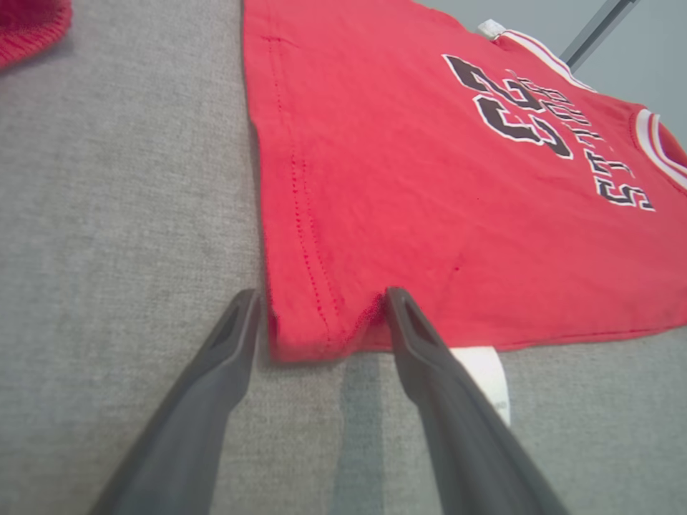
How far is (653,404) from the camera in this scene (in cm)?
15.8

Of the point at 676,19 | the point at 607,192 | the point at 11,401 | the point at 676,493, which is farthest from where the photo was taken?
the point at 676,19

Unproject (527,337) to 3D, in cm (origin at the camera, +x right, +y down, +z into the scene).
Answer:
(7.3, 3.2, 14.1)

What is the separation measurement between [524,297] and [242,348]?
0.12 m

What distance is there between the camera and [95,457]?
0.07m

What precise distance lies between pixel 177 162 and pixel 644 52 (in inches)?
40.78

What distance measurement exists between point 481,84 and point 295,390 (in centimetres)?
25.1

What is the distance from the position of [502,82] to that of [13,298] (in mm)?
322

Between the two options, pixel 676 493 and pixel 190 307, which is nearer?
pixel 190 307

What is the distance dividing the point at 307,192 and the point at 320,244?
2.2 cm

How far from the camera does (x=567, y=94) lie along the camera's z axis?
0.34 m

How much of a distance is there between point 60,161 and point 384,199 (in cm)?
11.0

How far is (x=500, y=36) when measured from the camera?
37.5cm

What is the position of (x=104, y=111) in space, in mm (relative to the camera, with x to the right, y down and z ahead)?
(-79, -48, 112)

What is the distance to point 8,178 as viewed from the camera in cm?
8.9

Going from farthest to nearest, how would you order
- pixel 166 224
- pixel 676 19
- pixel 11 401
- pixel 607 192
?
1. pixel 676 19
2. pixel 607 192
3. pixel 166 224
4. pixel 11 401

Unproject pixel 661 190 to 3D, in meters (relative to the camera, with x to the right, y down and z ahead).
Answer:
(0.258, -0.054, 0.289)

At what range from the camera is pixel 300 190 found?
0.414 feet

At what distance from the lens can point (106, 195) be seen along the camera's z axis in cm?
9.8

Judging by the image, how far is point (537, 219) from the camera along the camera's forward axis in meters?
0.18

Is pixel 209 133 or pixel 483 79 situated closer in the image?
pixel 209 133

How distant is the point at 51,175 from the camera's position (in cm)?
9.4

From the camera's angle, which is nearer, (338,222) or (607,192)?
(338,222)
